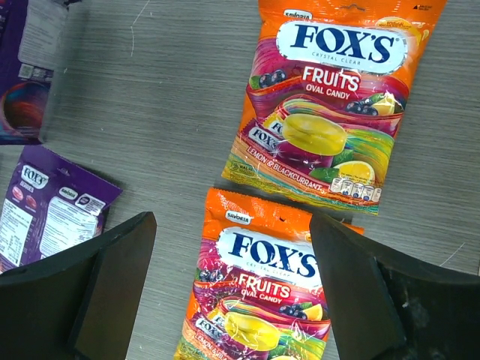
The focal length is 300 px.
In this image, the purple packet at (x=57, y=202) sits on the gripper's left.
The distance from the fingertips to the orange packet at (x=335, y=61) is 0.16 m.
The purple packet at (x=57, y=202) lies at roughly 0.29 m from the camera.
